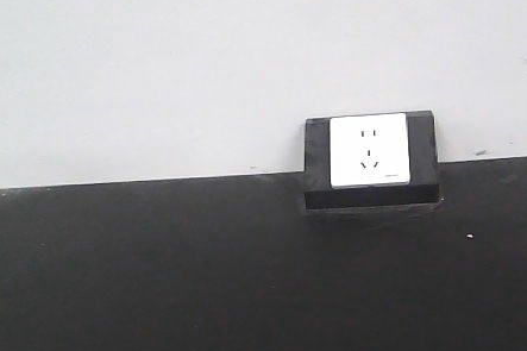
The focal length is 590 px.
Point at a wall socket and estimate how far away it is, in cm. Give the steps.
Position in the image: (369, 143)
Edges: (329, 152), (408, 148)
Apparent size = sqrt((408 - 329)**2 + (152 - 148)**2) = 79 px
True size ~ 8.7 cm
Distance from the camera = focal length * true size / apparent size = 590 * 8.7 / 79 = 65.0 cm
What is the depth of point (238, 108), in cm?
68.3
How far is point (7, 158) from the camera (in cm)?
73.2
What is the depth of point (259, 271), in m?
0.580
